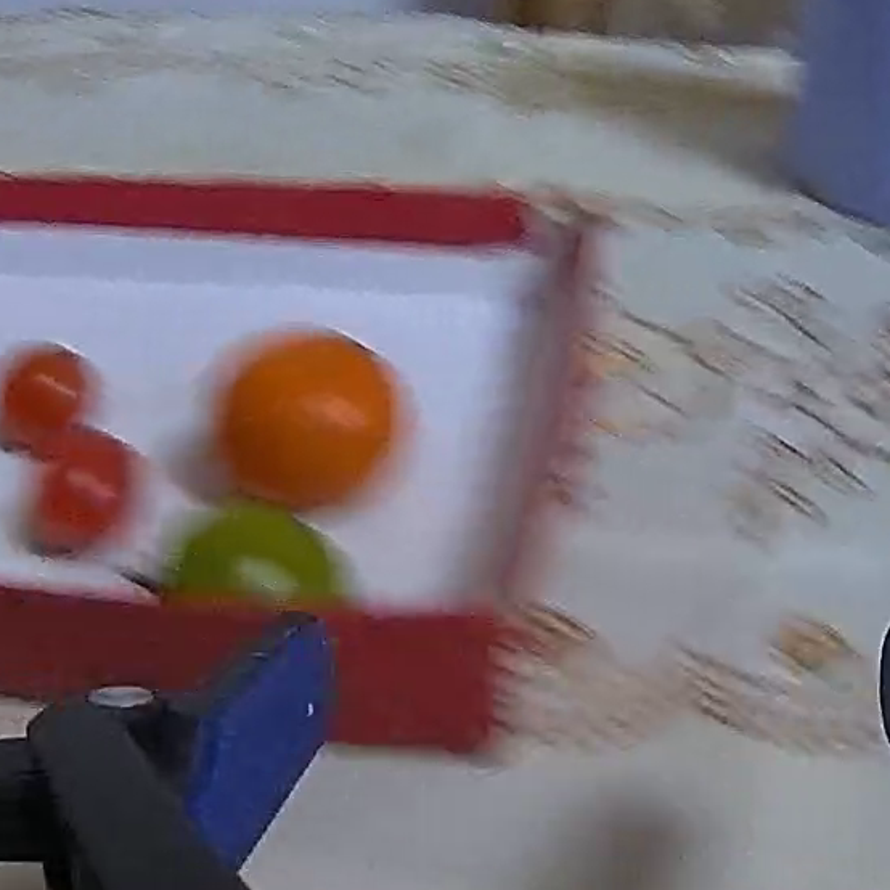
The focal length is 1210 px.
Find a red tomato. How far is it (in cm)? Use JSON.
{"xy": [81, 490], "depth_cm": 23.9}
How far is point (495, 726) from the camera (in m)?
0.20
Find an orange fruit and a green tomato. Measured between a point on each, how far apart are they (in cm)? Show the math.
Orange fruit: pixel (314, 410), depth: about 25.4 cm
Green tomato: pixel (261, 555), depth: about 20.8 cm
Offset in the image plane: about 2.4 cm
Depth offset = 25.4 - 20.8 = 4.6 cm
Distance = sqrt(offset in the image plane^2 + depth offset^2) = sqrt(2.4^2 + 4.6^2) = 5.2 cm
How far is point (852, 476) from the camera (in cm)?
29.8
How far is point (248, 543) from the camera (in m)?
0.21
